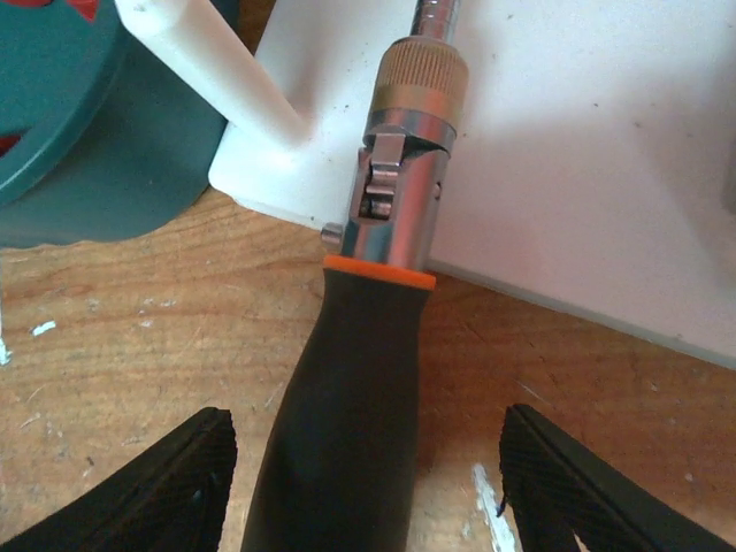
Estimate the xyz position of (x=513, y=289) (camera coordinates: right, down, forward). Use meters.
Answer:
(0.038, 0.004, 0.114)

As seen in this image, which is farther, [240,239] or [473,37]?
[240,239]

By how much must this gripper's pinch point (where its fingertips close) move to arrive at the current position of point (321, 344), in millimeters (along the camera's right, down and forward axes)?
(-10, -18, 1)

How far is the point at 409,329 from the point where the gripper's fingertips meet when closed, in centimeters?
2.3

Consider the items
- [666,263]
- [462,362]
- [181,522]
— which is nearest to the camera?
[181,522]

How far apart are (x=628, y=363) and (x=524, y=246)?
4.2cm

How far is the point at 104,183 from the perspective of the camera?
0.102 m

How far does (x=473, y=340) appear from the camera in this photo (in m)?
0.123

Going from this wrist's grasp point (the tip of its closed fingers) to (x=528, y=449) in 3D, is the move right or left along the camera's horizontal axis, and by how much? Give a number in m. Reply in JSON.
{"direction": "right", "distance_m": 0.029}

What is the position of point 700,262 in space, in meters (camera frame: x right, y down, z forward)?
(0.076, -0.002, 0.100)

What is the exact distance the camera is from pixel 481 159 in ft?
0.376

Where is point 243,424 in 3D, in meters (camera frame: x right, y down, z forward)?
(-0.037, 0.046, 0.134)

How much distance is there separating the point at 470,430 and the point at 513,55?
0.100 meters

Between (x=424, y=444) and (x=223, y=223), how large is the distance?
0.300ft

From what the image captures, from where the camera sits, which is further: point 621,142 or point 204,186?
point 204,186

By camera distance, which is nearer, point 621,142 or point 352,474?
point 352,474

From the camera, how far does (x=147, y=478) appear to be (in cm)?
6.4

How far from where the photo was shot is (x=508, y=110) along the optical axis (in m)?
0.114

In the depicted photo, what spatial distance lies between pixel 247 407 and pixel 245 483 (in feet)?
0.072

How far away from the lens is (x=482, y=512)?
0.117 m

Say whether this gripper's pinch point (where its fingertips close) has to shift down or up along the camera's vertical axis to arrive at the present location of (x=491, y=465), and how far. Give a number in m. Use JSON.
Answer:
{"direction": "down", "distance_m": 0.018}

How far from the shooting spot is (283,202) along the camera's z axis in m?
0.126

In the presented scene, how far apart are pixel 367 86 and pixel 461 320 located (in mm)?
70

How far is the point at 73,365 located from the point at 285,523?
0.111 meters

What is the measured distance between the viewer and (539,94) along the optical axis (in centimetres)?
11.3

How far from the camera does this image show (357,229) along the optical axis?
98 mm

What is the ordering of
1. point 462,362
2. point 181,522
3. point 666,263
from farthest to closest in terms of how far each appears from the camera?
point 462,362, point 666,263, point 181,522
